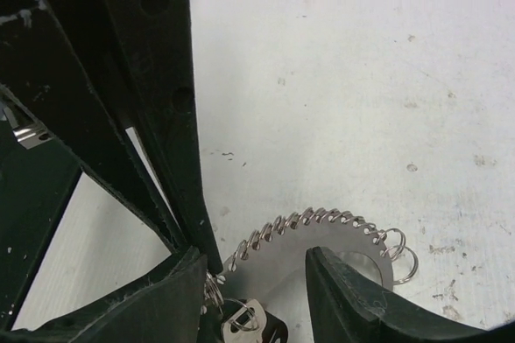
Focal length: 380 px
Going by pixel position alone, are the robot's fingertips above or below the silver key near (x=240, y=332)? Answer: above
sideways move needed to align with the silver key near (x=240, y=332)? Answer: 7mm left
